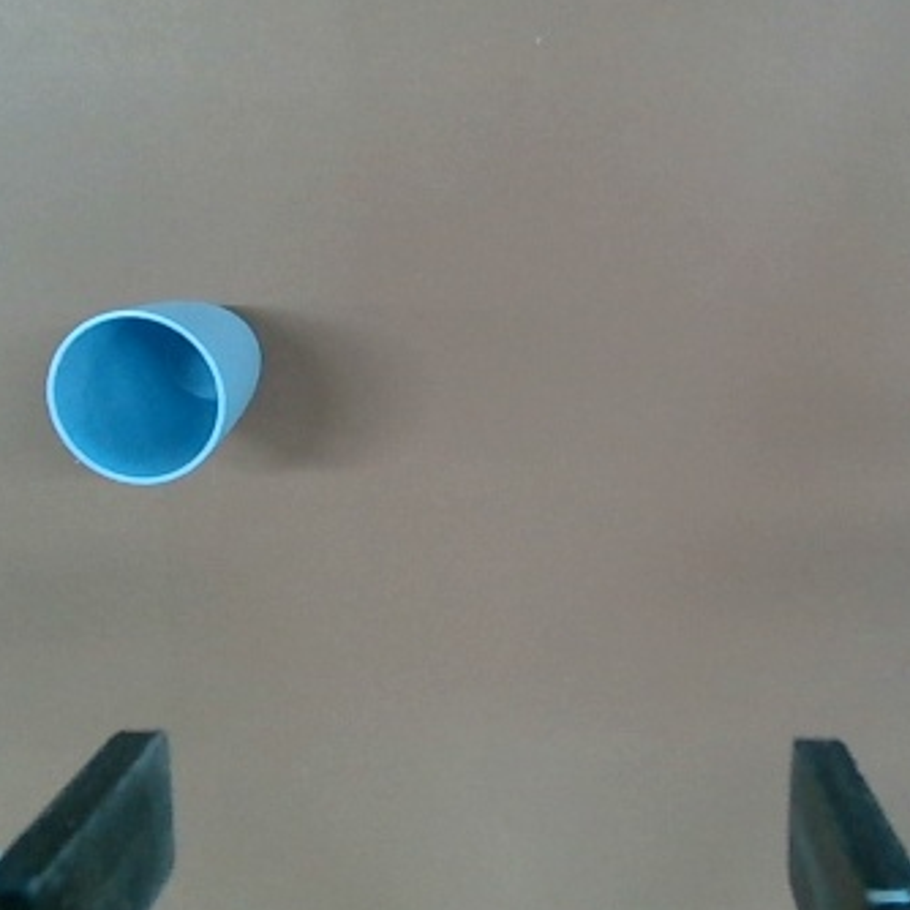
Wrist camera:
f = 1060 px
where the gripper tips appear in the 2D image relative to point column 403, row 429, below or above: below
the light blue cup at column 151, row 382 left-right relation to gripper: left
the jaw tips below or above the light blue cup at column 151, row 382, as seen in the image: below
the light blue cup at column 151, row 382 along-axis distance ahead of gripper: 37.8 centimetres
